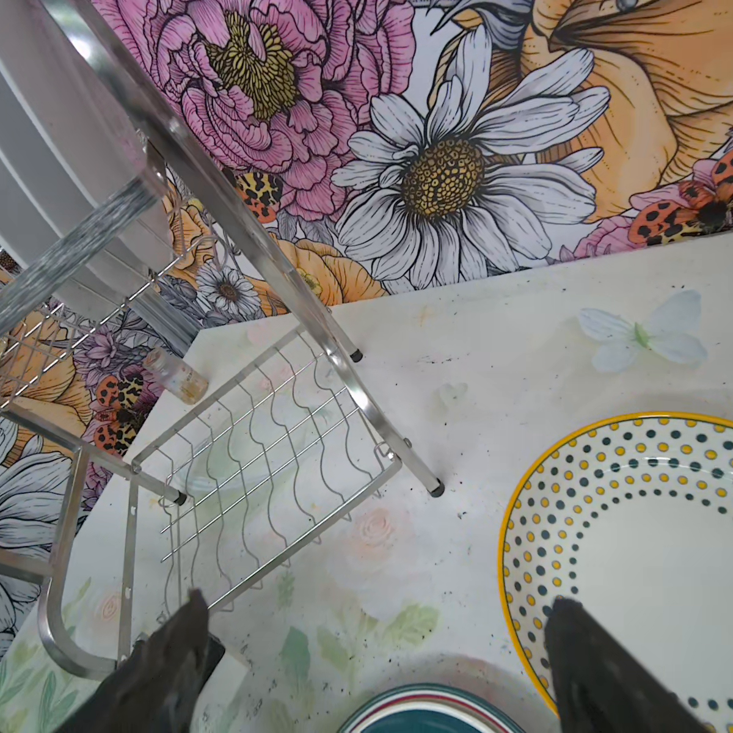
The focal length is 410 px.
Fingertips to the yellow-rimmed dotted plate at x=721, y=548, what's the distance (cm)? Format: JSON Answer: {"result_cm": 28}
